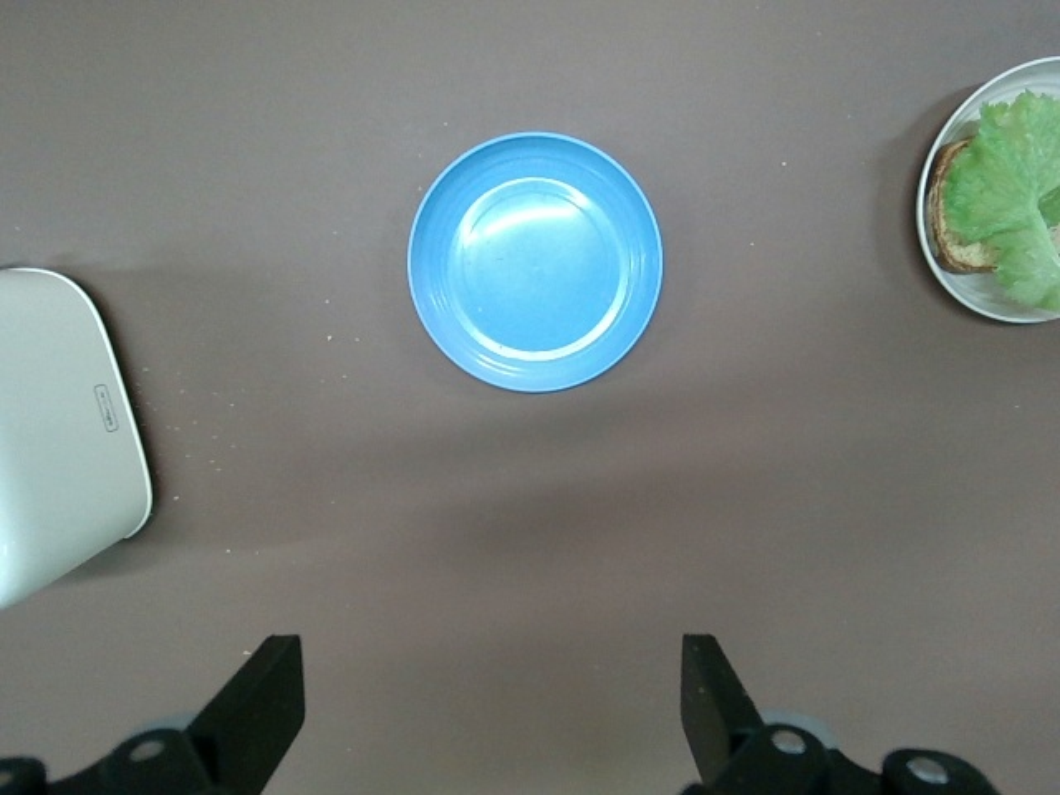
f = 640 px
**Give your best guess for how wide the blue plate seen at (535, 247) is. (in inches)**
7.8 inches

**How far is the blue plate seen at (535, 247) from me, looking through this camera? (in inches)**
20.1 inches

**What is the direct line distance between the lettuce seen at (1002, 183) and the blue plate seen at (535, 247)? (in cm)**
35.2 centimetres

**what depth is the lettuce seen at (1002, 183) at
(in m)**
0.474 metres

